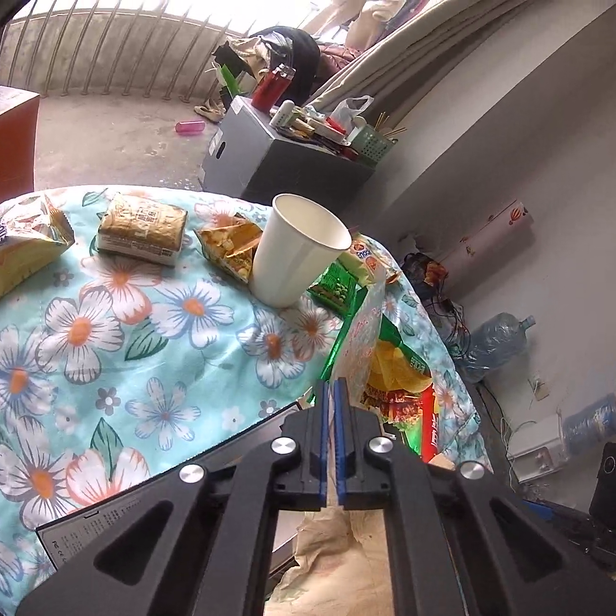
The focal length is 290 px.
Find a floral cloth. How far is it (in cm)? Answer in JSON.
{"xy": [108, 371], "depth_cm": 14.5}
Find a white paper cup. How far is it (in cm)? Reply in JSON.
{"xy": [303, 238], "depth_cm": 20.5}
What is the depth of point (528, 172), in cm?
120.8
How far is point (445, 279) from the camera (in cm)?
151.6
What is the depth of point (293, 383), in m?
0.233
